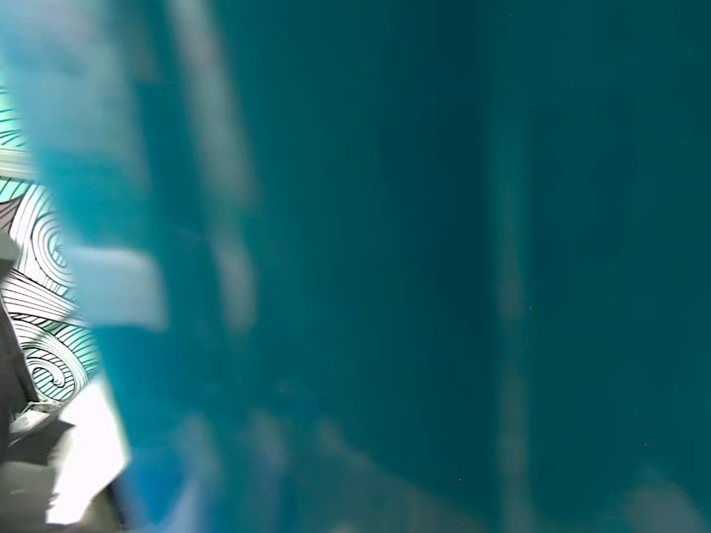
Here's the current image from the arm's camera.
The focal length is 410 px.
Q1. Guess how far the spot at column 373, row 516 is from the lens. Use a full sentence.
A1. The spot at column 373, row 516 sits 8.8 cm from the camera.

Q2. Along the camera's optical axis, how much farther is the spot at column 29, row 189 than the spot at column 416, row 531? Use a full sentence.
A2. In this image, the spot at column 29, row 189 is behind the spot at column 416, row 531 by roughly 57.8 cm.

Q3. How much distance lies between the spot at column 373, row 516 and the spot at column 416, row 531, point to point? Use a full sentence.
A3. A straight line from the spot at column 373, row 516 to the spot at column 416, row 531 would be 1.0 cm long.

